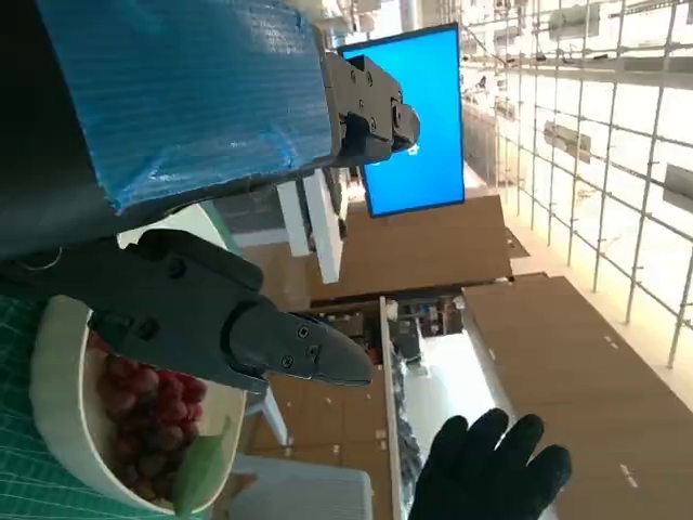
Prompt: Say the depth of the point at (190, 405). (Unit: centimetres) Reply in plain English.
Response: Seen from the camera, the point at (190, 405) lies at a depth of 34.0 cm.

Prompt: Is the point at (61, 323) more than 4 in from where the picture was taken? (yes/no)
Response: Yes.

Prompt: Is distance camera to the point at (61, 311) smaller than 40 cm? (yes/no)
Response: Yes.

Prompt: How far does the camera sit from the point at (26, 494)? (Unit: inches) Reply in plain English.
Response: The distance from the camera to the point at (26, 494) is 9.0 in.

